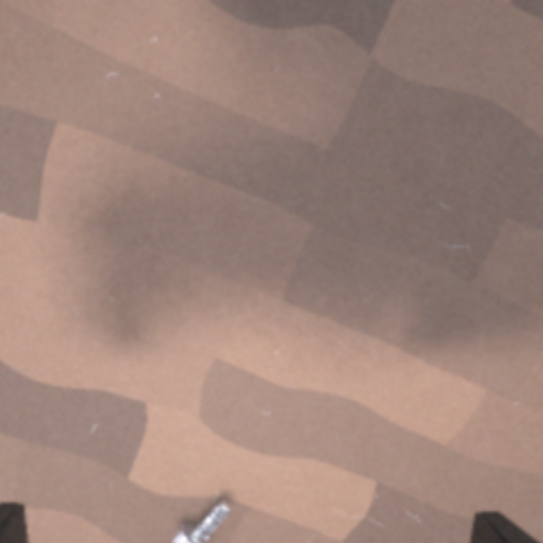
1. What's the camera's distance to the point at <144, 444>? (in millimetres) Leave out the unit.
193
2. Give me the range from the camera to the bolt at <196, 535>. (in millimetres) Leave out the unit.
190
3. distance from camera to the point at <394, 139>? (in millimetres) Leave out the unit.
188
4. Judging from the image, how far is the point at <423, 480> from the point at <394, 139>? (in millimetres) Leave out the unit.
127
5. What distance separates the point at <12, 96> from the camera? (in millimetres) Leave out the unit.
174
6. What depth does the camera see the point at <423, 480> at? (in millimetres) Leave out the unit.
206
